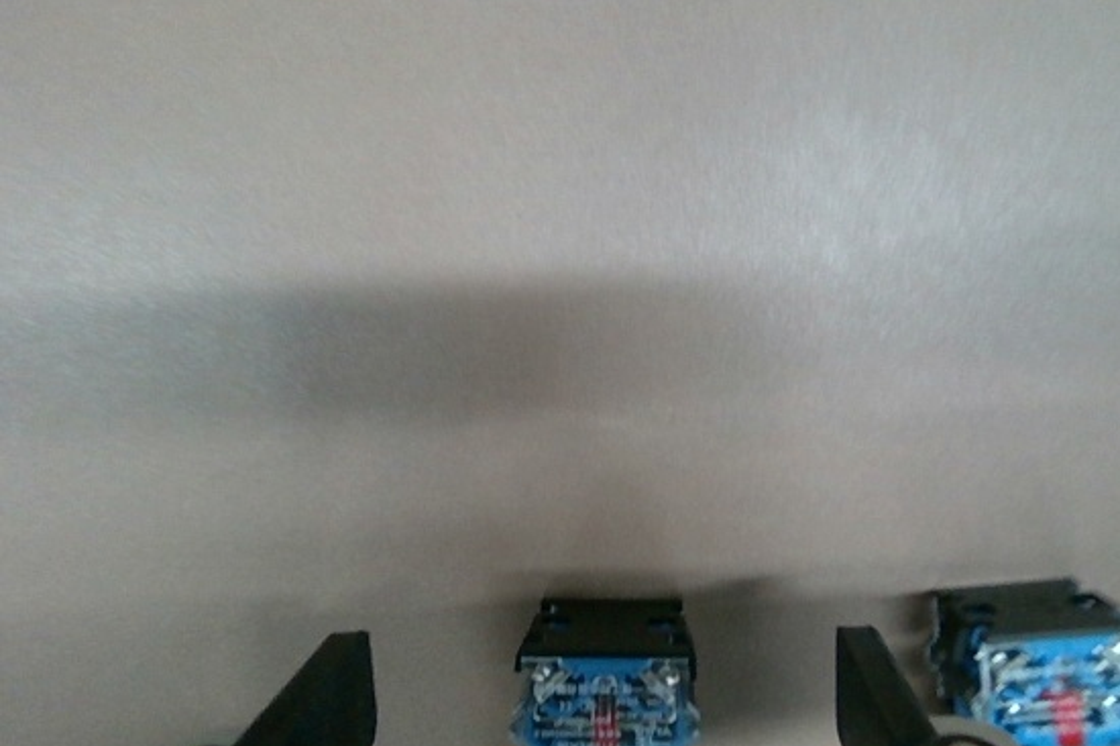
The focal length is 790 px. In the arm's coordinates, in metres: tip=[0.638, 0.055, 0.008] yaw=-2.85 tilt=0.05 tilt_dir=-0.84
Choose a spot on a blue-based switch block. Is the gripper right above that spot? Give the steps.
Blue-based switch block: pixel (603, 702)
Spot straight below the gripper: (604, 642)
Offset right in the image ≈ 0.002 m
Offset up in the image ≈ -0.005 m
Image right, in the arm's axes = (cos(yaw), sin(yaw)) = (cos(-2.85), sin(-2.85)) = (-0.958, -0.287)
Image up, in the arm's axes = (-sin(yaw), cos(yaw)) = (0.287, -0.958)
Move = offset right × image right + offset up × image up = 0.002 × (-0.958, -0.287) + (-0.005) × (0.287, -0.958) = (-0.003, 0.004) m
Target = tip + move = (0.638, 0.055) + (-0.003, 0.004) = (0.635, 0.059) m
Length of the move = √((-0.003)² + 0.004²) = 0.005 m
Lined up (within 0.02 m)? 0.005 < 0.02, so yes
